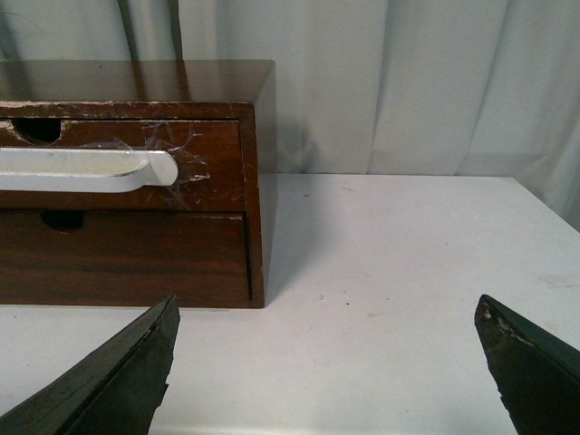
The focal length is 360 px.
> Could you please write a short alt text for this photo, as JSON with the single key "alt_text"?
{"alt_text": "A dark brown wooden cabinet with a white handle-like piece on its front, standing on a pale surface, with two black gripper fingers in the foreground."}
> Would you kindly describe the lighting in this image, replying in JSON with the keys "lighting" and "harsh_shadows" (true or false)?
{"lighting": "soft and fairly even", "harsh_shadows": false}
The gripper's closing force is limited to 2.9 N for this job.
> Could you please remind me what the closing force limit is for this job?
The closing force limit for this job is 2.9 N.
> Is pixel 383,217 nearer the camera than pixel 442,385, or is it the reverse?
Pixel 442,385
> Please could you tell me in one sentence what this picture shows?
The picture shows a glossy dark wooden cabinet at the left on a whitish surface, with pale walls or curtains behind it and two dark gripper fingers at the lower edges.
